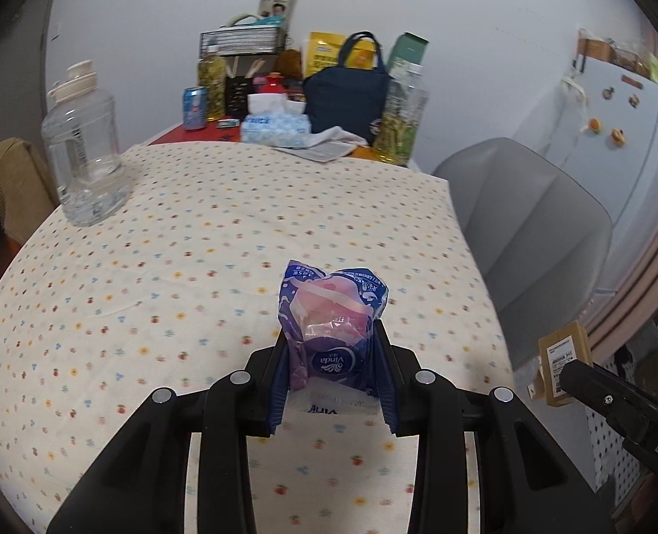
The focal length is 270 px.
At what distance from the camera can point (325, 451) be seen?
5.97 inches

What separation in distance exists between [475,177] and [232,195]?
0.539 metres

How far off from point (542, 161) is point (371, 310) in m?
0.655

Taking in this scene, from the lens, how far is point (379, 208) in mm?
387

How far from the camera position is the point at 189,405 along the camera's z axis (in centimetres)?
6.9

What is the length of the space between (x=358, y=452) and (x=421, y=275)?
0.206 m

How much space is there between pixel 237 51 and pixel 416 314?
0.851 meters

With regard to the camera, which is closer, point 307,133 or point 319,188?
point 319,188

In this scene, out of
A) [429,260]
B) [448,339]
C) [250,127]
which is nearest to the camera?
[448,339]

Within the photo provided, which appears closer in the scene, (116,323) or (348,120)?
(116,323)

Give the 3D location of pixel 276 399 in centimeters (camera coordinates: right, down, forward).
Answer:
(-1.8, 4.4, 8.0)

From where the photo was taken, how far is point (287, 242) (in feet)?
0.973

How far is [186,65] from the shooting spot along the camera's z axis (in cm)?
66.9

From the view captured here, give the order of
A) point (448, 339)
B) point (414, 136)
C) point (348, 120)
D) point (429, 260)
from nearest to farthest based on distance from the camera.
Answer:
point (448, 339) < point (429, 260) < point (414, 136) < point (348, 120)

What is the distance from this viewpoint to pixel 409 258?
315 mm

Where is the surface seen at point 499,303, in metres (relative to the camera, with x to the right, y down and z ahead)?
(0.396, 0.087, 0.526)

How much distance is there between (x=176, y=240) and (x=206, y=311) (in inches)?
4.36

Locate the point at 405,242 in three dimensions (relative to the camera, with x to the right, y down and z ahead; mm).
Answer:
(99, -32, 336)

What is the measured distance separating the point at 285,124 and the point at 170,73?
2.381 ft

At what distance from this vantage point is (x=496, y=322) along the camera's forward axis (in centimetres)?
26.1

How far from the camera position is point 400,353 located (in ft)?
0.317

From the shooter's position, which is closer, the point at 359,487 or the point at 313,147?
the point at 359,487

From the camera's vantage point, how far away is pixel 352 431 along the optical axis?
0.165m
